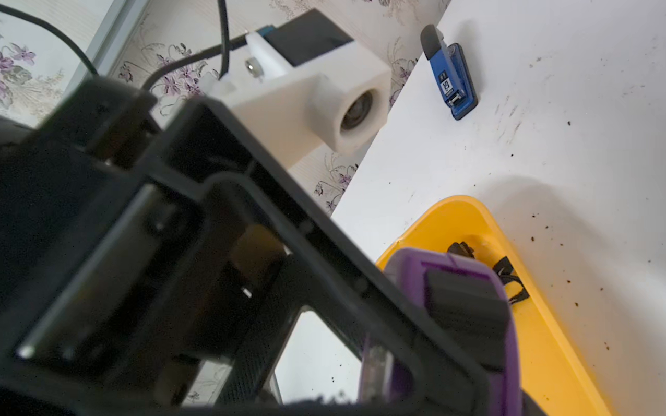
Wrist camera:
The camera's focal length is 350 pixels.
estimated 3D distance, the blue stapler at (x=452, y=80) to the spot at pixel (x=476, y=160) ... 11 centimetres
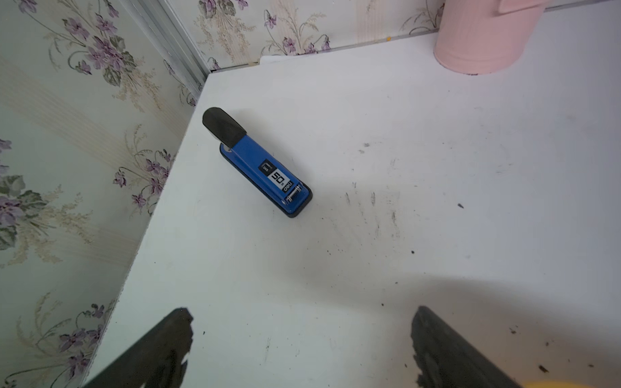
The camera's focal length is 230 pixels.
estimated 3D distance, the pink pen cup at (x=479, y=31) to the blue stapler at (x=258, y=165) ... 25 centimetres
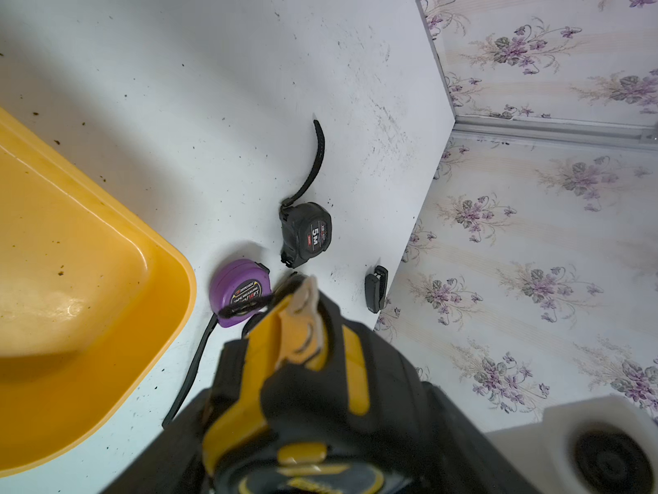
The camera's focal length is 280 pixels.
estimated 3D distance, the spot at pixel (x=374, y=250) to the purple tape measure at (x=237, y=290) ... 35 centimetres
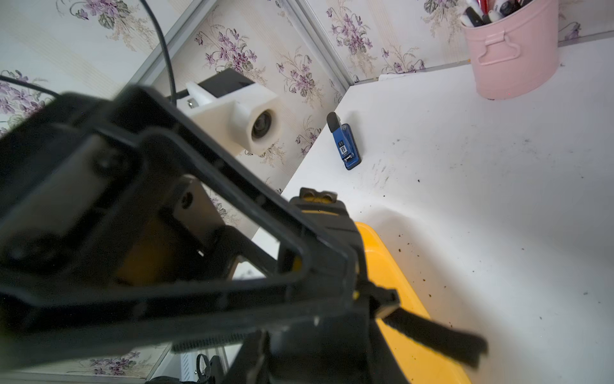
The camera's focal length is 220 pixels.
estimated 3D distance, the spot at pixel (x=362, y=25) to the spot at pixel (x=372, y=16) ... 4 centimetres
